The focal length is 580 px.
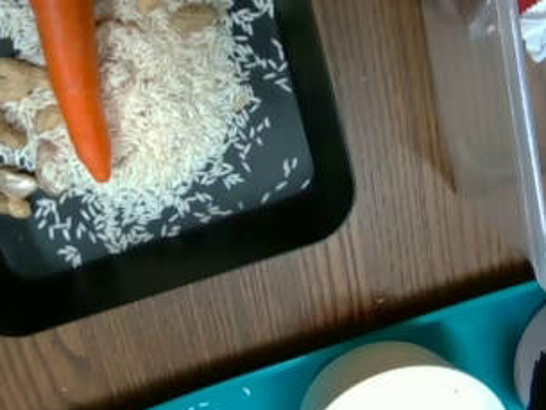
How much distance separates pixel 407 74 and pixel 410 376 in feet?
0.551

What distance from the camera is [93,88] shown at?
25.2 cm

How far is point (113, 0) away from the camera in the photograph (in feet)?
0.836

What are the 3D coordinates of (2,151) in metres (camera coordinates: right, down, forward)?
(-0.128, -0.026, 0.271)

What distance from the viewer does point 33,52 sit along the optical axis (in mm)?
260

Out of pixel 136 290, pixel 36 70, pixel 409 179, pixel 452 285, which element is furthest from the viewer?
pixel 452 285

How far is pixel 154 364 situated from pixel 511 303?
0.686ft

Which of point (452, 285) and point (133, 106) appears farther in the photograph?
point (452, 285)

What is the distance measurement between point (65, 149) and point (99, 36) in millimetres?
57

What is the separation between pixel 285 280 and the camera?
1.070ft

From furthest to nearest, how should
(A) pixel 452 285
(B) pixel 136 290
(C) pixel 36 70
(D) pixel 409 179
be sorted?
1. (A) pixel 452 285
2. (D) pixel 409 179
3. (B) pixel 136 290
4. (C) pixel 36 70

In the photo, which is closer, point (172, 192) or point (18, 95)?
point (18, 95)

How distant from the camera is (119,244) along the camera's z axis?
11.79 inches

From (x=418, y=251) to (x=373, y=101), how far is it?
0.092 meters

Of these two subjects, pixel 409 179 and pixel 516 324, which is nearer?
pixel 409 179

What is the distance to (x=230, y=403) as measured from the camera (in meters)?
0.341

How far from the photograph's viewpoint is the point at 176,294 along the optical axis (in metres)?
0.318

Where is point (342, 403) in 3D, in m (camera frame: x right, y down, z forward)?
(0.038, 0.108, 0.325)

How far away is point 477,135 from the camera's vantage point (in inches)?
10.90

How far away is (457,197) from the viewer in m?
0.327

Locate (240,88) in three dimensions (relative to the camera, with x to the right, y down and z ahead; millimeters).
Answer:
(-16, -57, 282)

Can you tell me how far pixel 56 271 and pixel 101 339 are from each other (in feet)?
0.156

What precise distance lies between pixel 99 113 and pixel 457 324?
0.235 m
